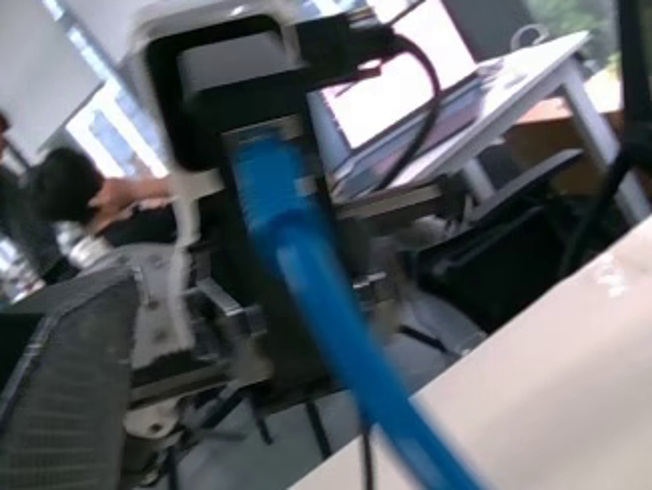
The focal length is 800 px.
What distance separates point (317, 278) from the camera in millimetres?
101

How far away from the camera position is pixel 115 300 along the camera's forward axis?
0.096 meters

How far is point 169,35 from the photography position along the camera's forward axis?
0.201m

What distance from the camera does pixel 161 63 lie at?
0.204 meters

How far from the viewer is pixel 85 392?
8.3 cm

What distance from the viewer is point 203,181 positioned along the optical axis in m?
0.211

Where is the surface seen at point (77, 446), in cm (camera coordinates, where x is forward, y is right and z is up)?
(7.9, -2.5, -2.0)

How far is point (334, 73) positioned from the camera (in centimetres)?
22.2

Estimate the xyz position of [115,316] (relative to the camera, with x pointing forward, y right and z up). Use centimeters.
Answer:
(9.5, -2.5, -0.9)

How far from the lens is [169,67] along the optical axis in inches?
8.09

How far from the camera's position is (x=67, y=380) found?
0.079 meters

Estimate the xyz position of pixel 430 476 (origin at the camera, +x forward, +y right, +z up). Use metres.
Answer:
(0.088, 0.012, -0.026)
